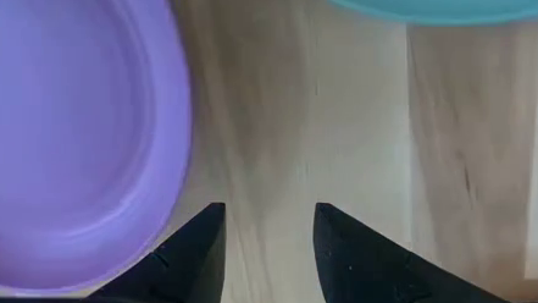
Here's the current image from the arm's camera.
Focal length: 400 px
<question>How far forward must the end effector still travel before its fingertips come level with the purple plate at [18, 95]? Reply in plain English.</question>
<answer>The axial distance from the jaws to the purple plate is 3.4 in.</answer>
<question>Tell me whether the purple plate is left or right of the end effector. Reply in plain English.</question>
<answer>For alignment with the purple plate, the direction of travel is left.</answer>
<question>How much up or down, in gripper terms, separates the jaws' aim from the purple plate? Reply in plain English.</question>
<answer>Measured in the wrist cam image, the purple plate's vertical distance from the end effector's aim line is 0.7 in up.</answer>
